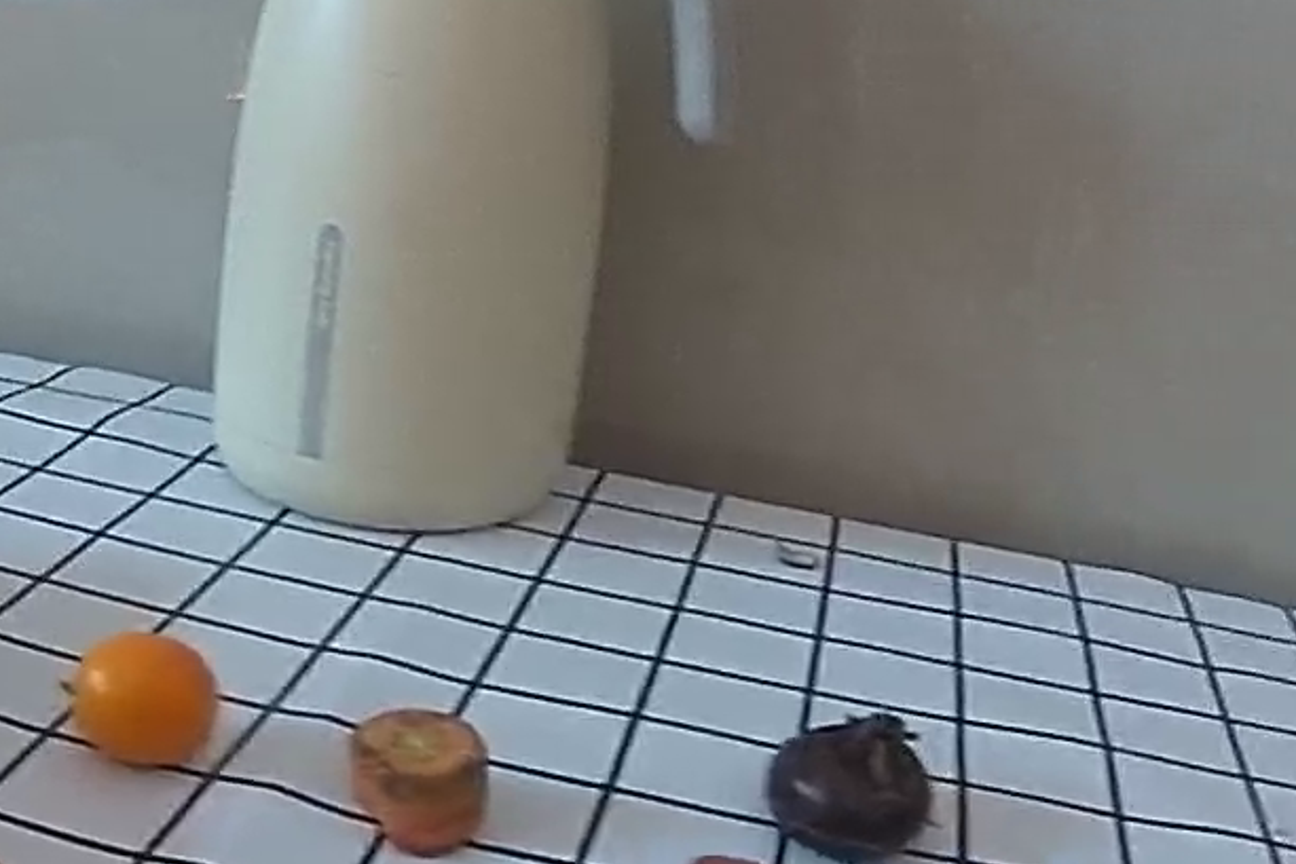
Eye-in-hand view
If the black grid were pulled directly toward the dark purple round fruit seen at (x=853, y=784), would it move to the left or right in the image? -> left
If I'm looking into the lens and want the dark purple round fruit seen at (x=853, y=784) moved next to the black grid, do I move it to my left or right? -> left
